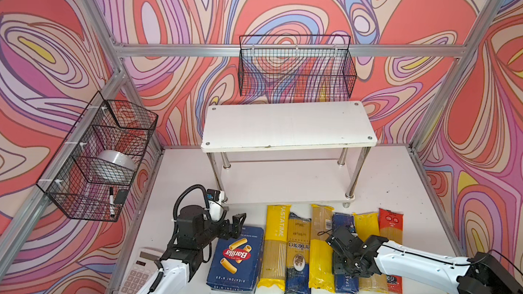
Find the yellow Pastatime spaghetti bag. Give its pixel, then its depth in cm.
(275, 251), 89.2 cm
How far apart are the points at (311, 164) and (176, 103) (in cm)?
60.7
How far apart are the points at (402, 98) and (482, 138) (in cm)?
33.8
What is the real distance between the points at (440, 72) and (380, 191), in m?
0.502
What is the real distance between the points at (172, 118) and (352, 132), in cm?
76.9
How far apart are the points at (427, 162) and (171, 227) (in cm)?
109.9
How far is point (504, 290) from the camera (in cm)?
46.4
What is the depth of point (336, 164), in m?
1.092
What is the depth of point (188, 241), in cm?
65.7
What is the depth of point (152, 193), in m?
1.077
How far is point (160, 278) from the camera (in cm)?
52.6
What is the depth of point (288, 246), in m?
0.901
